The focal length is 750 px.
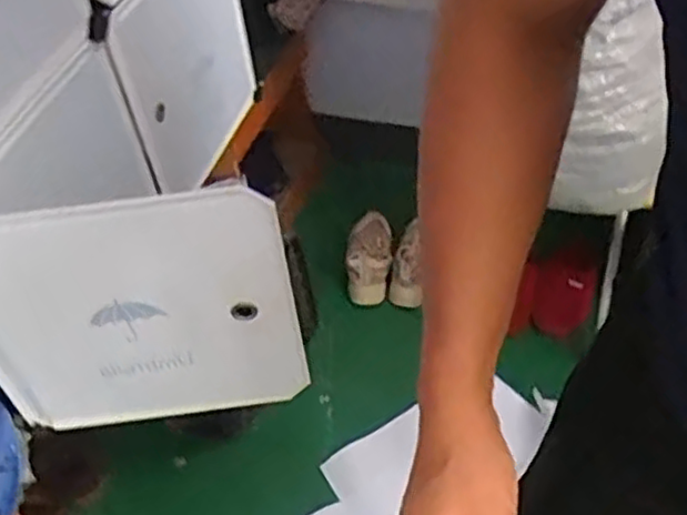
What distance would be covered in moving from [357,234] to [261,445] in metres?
0.537

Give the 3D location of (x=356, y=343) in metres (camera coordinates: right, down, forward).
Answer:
(0.031, 0.198, 1.732)

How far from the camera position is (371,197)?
2205 millimetres

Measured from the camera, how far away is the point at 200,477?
5.083ft

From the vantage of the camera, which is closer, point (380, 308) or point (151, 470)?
point (151, 470)

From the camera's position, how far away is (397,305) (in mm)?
1735

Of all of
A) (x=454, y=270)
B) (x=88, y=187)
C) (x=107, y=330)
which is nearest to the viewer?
(x=454, y=270)

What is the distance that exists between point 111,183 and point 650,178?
84.1cm

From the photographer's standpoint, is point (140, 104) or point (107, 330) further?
point (140, 104)

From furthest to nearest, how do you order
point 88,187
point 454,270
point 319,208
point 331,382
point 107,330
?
point 319,208, point 331,382, point 88,187, point 107,330, point 454,270

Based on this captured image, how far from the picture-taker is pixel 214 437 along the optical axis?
1.566 metres

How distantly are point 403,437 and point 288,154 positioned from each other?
2.711 ft

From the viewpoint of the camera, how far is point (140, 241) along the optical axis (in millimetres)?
751

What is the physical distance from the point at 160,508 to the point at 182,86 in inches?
33.05

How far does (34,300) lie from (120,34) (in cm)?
38.8

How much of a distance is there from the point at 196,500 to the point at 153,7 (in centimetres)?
97.1

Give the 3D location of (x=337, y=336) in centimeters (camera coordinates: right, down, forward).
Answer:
(-1.2, 18.1, 172.2)

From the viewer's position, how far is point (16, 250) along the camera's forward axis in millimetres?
738

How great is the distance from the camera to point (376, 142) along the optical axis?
2.166m

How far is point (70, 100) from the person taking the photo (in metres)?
0.919

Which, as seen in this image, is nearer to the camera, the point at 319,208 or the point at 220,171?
the point at 220,171

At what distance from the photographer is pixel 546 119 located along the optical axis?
44.4 centimetres

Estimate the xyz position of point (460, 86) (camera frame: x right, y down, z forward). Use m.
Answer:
(0.065, -0.095, 0.418)
